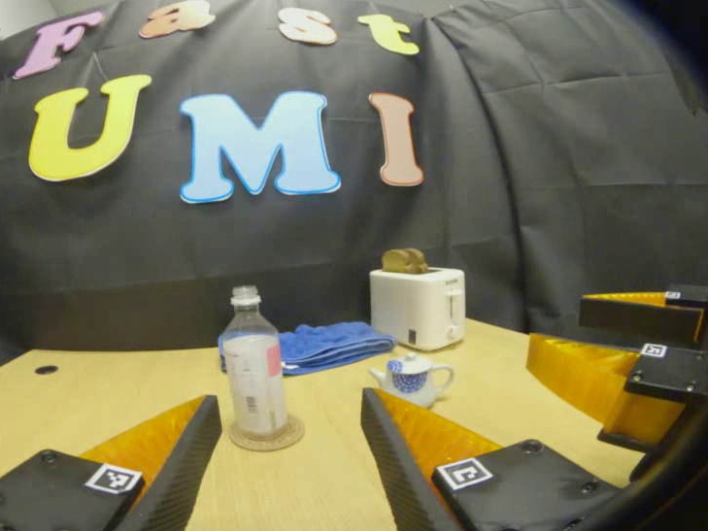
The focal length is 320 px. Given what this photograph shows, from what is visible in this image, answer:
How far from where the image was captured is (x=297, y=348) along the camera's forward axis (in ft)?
1.768

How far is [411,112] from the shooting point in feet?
2.612

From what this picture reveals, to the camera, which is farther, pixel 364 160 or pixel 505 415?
pixel 364 160

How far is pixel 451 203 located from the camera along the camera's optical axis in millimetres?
812

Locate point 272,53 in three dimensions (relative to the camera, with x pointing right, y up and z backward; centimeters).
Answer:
(-18.6, 68.3, -66.1)

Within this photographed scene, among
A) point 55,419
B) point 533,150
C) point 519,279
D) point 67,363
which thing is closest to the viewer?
point 55,419

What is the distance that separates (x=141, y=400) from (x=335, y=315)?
18.44 inches

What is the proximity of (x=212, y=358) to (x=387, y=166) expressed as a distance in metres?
0.664

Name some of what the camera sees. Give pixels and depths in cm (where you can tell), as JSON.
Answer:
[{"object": "water bottle", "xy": [253, 363]}, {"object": "teapot", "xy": [413, 380], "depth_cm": 32.8}, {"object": "wooden table", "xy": [319, 529]}, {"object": "round coaster", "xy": [267, 435], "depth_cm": 27.2}]

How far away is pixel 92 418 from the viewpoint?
249 mm

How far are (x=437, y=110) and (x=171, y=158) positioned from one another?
30.26 inches

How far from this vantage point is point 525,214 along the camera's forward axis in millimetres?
792

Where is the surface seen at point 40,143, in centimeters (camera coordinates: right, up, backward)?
(-79.8, 38.9, -43.1)

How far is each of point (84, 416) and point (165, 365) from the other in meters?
0.246

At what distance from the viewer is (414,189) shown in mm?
785

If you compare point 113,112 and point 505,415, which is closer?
point 505,415

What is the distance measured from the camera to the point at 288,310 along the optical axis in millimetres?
675

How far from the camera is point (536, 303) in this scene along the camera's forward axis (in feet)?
2.592
